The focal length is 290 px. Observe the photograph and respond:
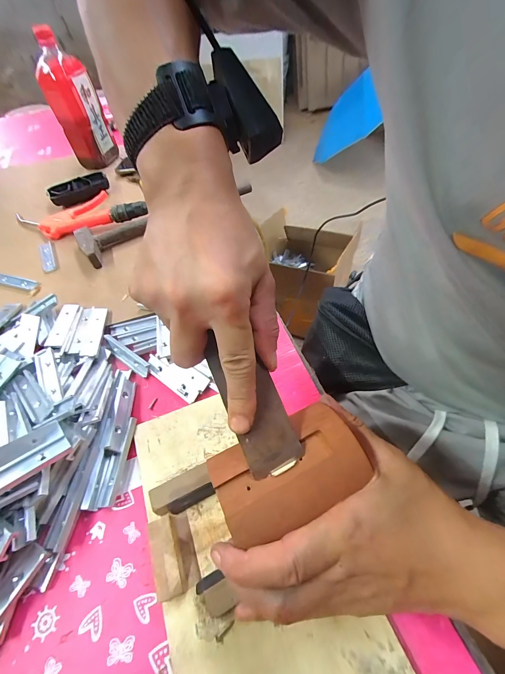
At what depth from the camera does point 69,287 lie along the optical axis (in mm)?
424

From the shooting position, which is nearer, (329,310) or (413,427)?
(413,427)

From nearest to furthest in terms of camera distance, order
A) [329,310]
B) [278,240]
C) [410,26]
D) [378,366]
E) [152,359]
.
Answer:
[410,26] → [152,359] → [378,366] → [329,310] → [278,240]

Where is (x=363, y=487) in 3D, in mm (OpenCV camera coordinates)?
(73, 99, 188)

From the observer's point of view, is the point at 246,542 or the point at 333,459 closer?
the point at 246,542

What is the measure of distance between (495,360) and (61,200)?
0.68 meters

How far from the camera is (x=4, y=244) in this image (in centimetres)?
48.6

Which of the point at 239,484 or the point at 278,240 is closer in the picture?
the point at 239,484

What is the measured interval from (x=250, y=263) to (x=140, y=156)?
0.10 metres

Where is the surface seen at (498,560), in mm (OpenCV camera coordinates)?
(141, 128, 165)

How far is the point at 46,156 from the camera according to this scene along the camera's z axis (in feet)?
2.33

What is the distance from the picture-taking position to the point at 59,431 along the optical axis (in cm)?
24.9

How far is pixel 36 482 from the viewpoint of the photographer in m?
0.23

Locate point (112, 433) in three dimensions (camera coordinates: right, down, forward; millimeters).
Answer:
(-138, 95, 284)

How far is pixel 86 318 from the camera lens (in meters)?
0.38

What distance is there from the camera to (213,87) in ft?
0.67

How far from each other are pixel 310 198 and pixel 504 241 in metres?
1.58

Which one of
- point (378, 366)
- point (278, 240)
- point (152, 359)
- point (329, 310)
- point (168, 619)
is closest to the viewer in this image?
point (168, 619)

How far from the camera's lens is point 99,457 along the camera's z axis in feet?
0.89

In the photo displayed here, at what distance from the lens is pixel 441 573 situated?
17.0 cm

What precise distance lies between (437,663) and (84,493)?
0.29 metres

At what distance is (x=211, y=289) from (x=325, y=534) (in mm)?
157

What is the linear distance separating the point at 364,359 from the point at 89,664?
39.2 centimetres
